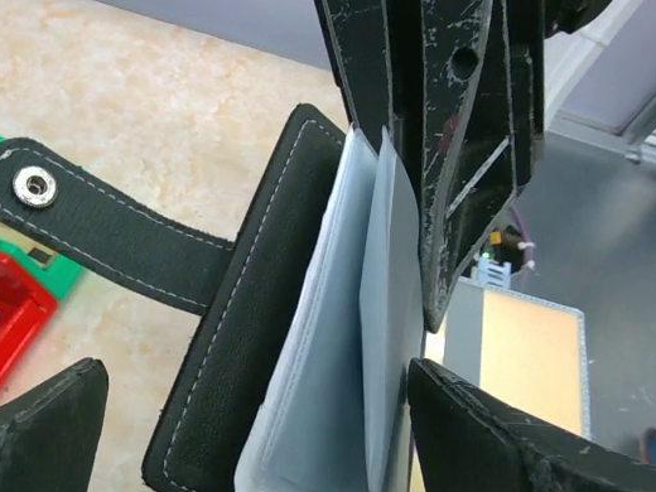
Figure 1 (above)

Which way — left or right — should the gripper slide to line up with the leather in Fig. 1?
left
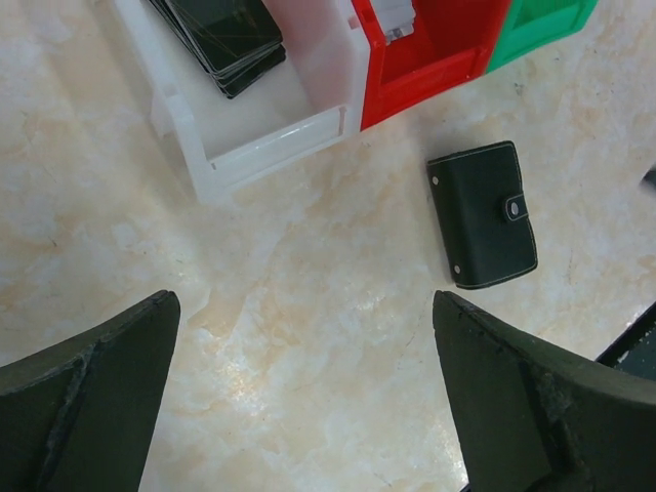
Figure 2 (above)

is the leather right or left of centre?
right
